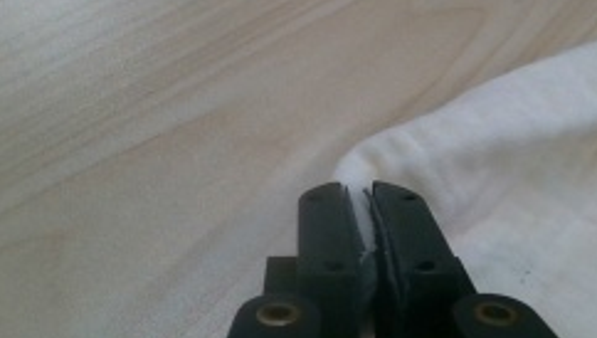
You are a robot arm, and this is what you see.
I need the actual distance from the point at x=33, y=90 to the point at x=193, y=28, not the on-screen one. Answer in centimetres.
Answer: approximately 4.4 cm
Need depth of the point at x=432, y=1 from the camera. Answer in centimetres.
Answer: approximately 16.6 cm
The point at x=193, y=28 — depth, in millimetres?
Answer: approximately 148 mm
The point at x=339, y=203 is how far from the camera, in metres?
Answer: approximately 0.092 m
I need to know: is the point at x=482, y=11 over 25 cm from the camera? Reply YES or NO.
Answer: NO
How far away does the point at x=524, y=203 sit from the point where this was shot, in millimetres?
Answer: approximately 115 mm
